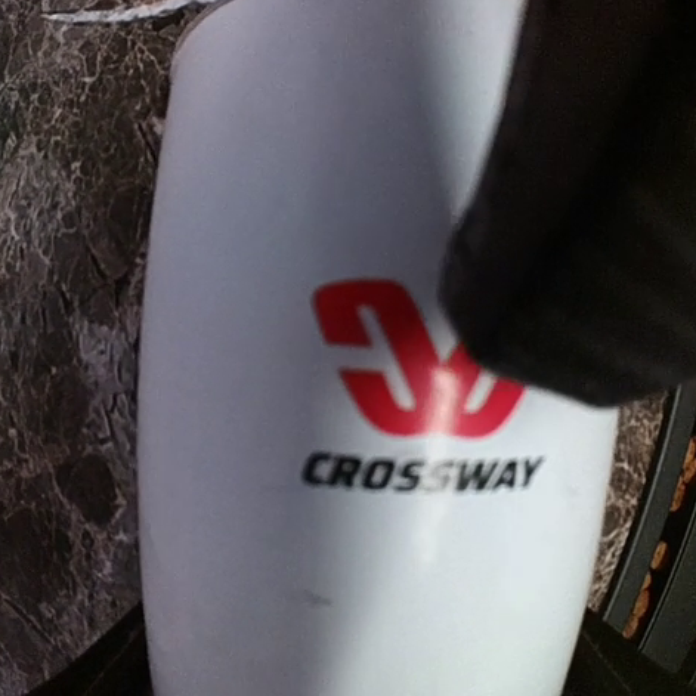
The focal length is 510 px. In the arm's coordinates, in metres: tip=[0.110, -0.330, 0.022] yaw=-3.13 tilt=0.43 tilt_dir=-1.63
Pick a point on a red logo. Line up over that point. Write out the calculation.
Red logo: pixel (441, 384)
Where the gripper would land: (354, 585)
Error right in the picture ≈ 0.007 m
Error up in the picture ≈ 0.049 m
Picture right, in the arm's axes = (cos(yaw), sin(yaw)) = (cos(-3.13), sin(-3.13)) = (-1.000, -0.012)
Picture up, in the arm's axes = (-sin(yaw), cos(yaw)) = (0.012, -1.000)
Move = error right × picture right + error up × picture up = 0.007 × (-1.000, -0.012) + 0.049 × (0.012, -1.000) = (-0.006, -0.049) m
Goal = tip + move = (0.110, -0.330) + (-0.006, -0.049) = (0.104, -0.379) m
Length of the move = √((-0.006)² + (-0.049)²) = 0.049 m
Already lined up (within 0.02 m)? 0.049 ≥ 0.02, so no
